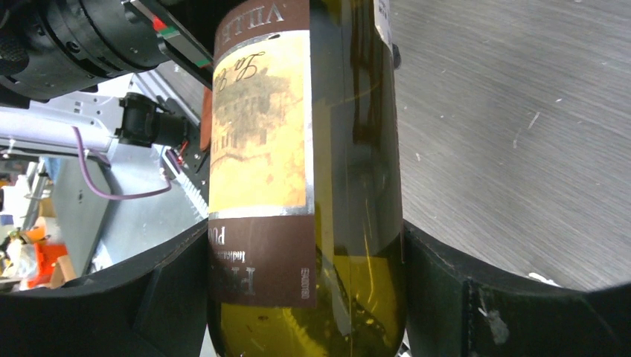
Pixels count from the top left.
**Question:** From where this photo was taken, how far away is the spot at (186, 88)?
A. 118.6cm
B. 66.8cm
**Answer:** B. 66.8cm

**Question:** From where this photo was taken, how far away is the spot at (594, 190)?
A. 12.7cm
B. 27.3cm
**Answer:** B. 27.3cm

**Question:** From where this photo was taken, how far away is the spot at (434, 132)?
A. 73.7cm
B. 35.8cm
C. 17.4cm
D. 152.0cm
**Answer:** B. 35.8cm

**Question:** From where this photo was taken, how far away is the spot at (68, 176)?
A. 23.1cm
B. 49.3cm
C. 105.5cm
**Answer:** C. 105.5cm

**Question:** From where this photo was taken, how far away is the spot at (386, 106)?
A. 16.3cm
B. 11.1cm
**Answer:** B. 11.1cm

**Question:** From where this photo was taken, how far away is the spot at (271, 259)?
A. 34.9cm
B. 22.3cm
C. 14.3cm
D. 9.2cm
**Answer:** D. 9.2cm

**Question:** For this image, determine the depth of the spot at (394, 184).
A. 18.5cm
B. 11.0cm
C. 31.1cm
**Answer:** B. 11.0cm

